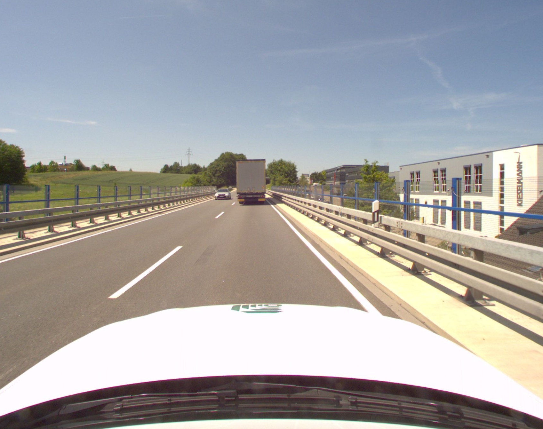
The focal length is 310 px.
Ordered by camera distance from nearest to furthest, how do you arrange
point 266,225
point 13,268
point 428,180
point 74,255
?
point 13,268, point 74,255, point 266,225, point 428,180

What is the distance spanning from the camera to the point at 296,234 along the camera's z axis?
10.3 m

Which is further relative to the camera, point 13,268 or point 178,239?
point 178,239

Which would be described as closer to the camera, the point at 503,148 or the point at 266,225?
the point at 266,225

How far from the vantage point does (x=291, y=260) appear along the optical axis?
22.3 feet

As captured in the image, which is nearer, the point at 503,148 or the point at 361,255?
the point at 361,255

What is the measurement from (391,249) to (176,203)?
946 inches

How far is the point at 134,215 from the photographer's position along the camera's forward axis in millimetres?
17103

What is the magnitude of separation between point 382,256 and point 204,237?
552 cm

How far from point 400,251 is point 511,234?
28414 millimetres

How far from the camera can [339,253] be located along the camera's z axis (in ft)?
23.5

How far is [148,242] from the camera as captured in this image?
899cm

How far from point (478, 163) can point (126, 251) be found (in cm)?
6804

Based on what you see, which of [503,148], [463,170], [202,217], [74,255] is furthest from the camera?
[463,170]

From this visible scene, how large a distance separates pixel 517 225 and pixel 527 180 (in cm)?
2922

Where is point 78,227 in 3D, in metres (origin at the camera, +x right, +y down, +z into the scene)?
(-7.44, 0.51, 11.53)

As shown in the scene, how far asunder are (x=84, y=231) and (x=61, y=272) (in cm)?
584

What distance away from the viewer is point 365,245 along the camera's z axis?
791 cm

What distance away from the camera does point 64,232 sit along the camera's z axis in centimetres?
1049

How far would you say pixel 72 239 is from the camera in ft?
31.9

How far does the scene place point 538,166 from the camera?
47977 millimetres

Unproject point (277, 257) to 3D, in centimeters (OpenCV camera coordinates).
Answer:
(11, 94, 708)

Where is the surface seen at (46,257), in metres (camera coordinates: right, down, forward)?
(-5.32, 1.00, 7.10)
